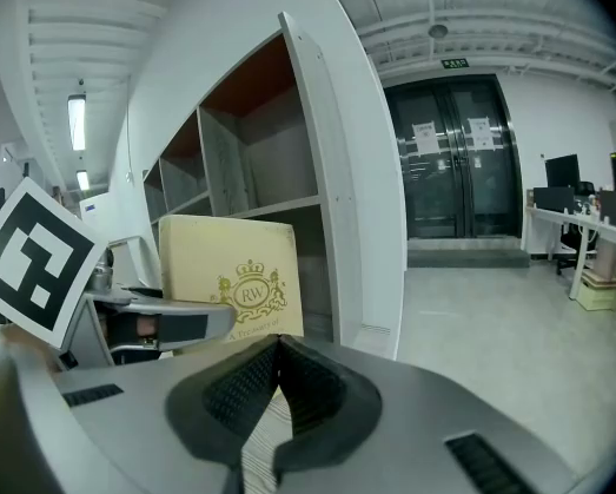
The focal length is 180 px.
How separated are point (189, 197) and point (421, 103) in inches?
128.12

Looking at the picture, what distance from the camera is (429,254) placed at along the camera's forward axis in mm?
2471

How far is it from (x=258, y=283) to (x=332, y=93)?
355 mm

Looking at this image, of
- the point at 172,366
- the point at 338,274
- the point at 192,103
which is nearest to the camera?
the point at 172,366

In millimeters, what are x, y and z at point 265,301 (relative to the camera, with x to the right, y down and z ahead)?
(-46, 60, 188)

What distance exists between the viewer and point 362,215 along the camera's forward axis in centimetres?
33.5

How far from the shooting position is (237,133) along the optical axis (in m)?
0.379

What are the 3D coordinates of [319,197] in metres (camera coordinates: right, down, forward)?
(0.015, -0.061, 0.217)

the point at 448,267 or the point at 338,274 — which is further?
the point at 448,267

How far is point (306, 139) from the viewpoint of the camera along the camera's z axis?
336 millimetres

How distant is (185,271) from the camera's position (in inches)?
4.98

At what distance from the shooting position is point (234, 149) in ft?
1.236

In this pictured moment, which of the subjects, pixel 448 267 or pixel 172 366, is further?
pixel 448 267

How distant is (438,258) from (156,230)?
315.2 cm

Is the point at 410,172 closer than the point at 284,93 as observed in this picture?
No

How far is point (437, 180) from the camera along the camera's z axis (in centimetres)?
228.0

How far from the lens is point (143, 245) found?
1299mm

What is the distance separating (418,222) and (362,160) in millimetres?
2777

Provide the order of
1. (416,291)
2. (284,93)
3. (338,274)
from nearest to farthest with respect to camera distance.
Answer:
(338,274) < (284,93) < (416,291)

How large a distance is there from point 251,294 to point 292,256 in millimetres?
73

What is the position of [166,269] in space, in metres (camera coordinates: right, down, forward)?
(-0.114, 0.019, 0.117)

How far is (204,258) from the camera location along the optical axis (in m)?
0.141

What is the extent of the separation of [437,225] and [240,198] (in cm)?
294.8
